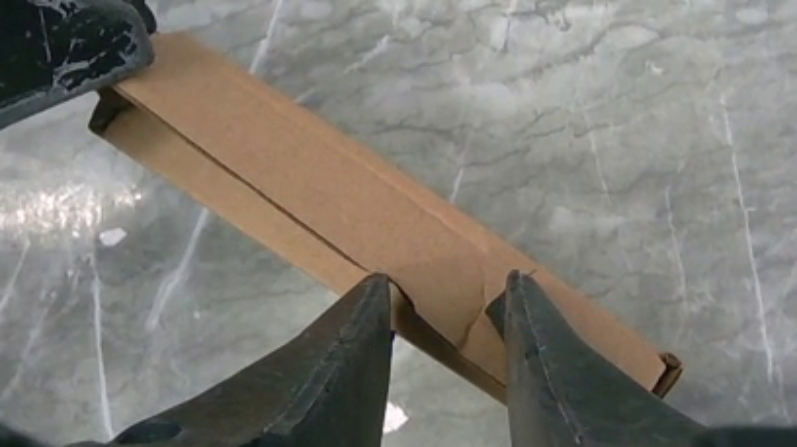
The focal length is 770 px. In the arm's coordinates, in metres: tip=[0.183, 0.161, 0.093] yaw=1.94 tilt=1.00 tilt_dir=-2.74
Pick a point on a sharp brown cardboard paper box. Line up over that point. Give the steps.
Sharp brown cardboard paper box: pixel (200, 121)
Going straight down, the gripper lands at: (446, 295)
Error right in the picture ≈ -0.052 m
Error up in the picture ≈ 0.035 m
Picture right, in the arm's axes = (cos(yaw), sin(yaw)) = (cos(1.94), sin(1.94)) = (-0.361, 0.933)
Picture up, in the arm's axes = (-sin(yaw), cos(yaw)) = (-0.933, -0.361)
Move = error right × picture right + error up × picture up = -0.052 × (-0.361, 0.933) + 0.035 × (-0.933, -0.361) = (-0.014, -0.061) m
Goal = tip + move = (0.183, 0.161) + (-0.014, -0.061) = (0.169, 0.100) m
Distance to move = √((-0.014)² + (-0.061)²) = 0.063 m
Lined up already (within 0.02 m)? 0.063 ≥ 0.02, so no
